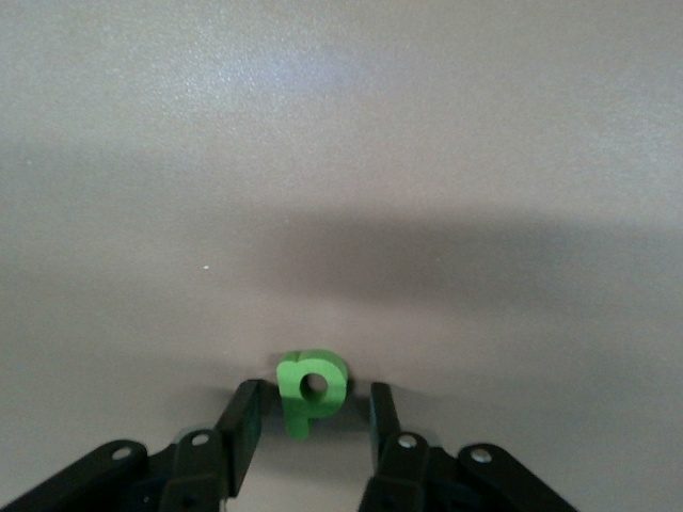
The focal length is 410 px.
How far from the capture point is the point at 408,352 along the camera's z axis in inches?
5.96

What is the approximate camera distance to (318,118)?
0.135m

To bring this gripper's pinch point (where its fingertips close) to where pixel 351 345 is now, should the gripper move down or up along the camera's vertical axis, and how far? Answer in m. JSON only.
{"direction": "up", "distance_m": 0.028}

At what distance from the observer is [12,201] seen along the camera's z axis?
14.5 centimetres

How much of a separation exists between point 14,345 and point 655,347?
0.785 feet

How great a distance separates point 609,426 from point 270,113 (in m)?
0.168

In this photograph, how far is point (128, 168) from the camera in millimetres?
141

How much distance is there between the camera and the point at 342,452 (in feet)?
0.530

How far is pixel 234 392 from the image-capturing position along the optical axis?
15.8cm

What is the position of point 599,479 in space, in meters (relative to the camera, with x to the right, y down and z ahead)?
(0.099, 0.086, 0.159)

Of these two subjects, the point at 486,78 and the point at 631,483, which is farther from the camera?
the point at 631,483

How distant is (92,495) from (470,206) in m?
0.132

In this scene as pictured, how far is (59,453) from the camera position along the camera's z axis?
0.167 meters

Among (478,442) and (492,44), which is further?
(478,442)

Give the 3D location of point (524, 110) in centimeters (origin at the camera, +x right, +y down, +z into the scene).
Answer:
(5.8, -4.7, 13.2)

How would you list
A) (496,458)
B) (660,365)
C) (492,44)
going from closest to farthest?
(496,458) < (492,44) < (660,365)

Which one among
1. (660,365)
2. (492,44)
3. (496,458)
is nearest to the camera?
(496,458)

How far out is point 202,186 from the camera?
142 mm

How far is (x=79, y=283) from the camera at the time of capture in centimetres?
15.1

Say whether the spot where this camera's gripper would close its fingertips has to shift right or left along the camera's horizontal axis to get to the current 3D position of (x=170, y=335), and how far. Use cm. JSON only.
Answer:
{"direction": "left", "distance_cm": 5.4}

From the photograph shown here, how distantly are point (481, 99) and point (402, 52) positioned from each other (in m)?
0.029

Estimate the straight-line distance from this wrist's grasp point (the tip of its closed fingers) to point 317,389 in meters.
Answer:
0.013

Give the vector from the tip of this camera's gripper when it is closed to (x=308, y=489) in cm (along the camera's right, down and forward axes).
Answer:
(-0.3, 3.4, 0.2)

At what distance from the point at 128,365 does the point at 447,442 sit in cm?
12.6

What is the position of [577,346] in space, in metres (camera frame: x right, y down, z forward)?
(0.084, 0.032, 0.148)

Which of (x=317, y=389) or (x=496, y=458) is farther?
(x=317, y=389)

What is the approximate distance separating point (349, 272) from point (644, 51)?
4.56 inches
